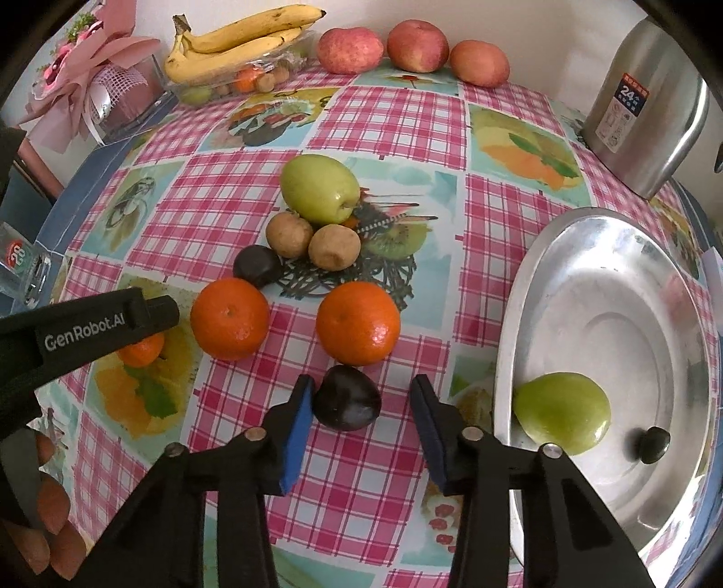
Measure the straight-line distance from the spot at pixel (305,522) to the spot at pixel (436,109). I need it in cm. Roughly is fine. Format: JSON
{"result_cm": 32}

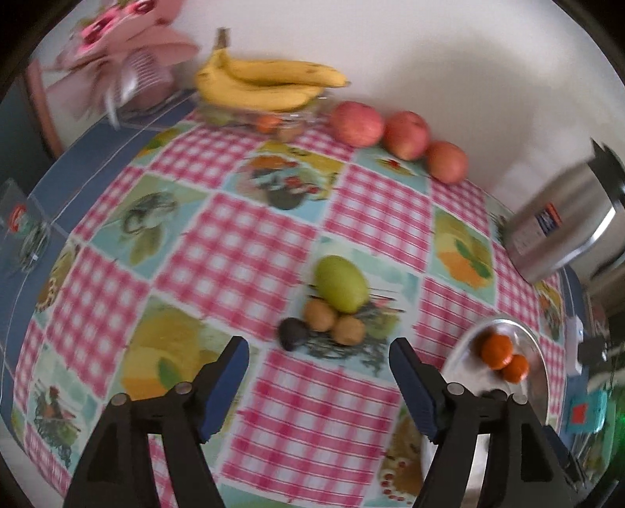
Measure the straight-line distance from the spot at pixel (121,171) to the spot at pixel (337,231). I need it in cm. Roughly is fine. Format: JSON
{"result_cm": 31}

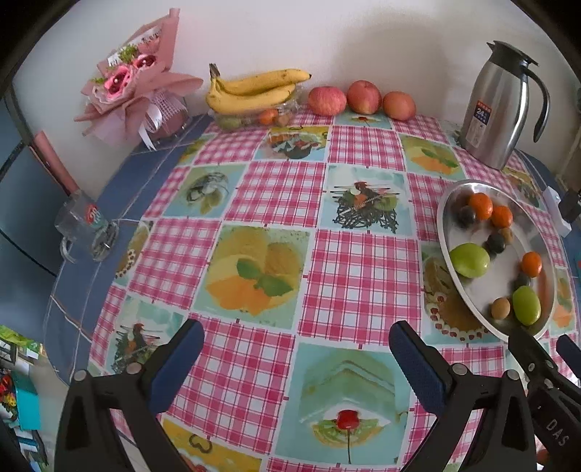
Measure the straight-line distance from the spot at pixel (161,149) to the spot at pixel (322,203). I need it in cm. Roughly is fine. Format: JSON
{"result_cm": 45}

